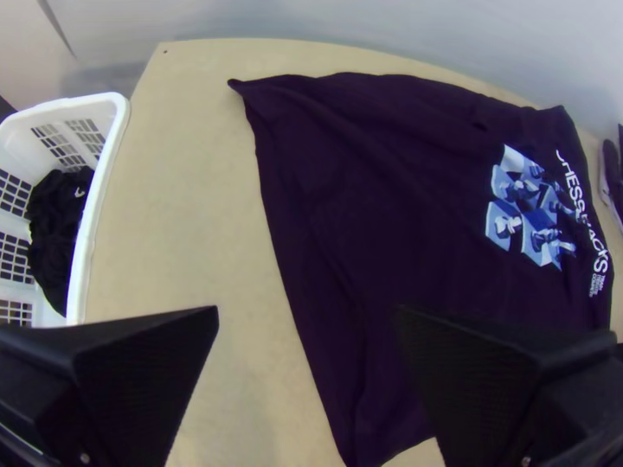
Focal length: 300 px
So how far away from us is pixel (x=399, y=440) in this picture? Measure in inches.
10.4 in.
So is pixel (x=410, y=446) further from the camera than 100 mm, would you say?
Yes.
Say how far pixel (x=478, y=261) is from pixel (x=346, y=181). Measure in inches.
7.6 in.
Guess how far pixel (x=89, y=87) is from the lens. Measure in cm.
63.1 cm.
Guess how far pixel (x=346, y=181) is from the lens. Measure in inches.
13.3 in.
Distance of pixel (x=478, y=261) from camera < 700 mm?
Yes.
